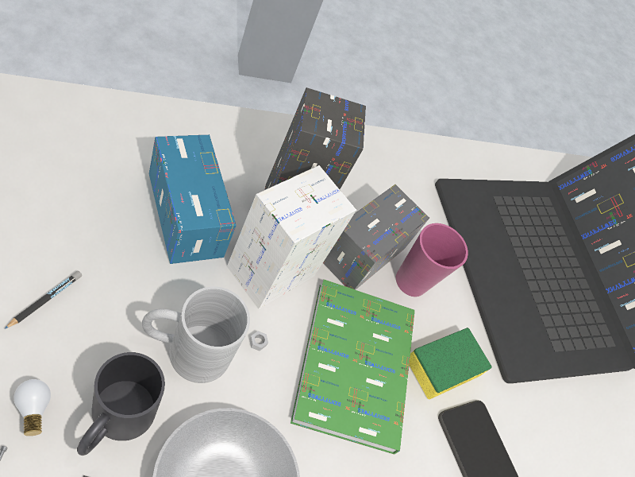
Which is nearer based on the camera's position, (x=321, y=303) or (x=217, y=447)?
(x=217, y=447)

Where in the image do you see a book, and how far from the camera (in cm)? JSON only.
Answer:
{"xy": [355, 368], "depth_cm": 78.6}

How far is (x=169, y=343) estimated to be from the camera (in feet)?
2.451

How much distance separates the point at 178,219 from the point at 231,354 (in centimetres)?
17.1

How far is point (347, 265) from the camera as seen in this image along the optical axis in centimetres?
83.8

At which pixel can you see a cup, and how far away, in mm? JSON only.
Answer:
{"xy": [423, 268], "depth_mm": 826}

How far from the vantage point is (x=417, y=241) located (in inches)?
32.50

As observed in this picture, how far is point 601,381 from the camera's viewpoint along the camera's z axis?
3.007ft

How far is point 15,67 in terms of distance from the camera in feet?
6.738

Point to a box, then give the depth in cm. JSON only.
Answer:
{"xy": [190, 198], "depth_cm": 76.8}

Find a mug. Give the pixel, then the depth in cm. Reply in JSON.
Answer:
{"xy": [124, 395], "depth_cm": 69.6}

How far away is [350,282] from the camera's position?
2.795 feet

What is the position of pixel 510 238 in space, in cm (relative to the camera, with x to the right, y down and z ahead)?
(29.6, -0.1, 99.2)

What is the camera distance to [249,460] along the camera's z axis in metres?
0.701

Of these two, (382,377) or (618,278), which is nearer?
(382,377)

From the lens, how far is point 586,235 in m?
1.026

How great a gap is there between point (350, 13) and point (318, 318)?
7.262 ft

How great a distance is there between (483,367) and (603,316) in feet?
0.854

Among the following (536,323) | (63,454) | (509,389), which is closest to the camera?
(63,454)

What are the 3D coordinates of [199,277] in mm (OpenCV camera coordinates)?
(-146, 49, 804)

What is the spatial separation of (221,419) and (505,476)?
35.4 cm
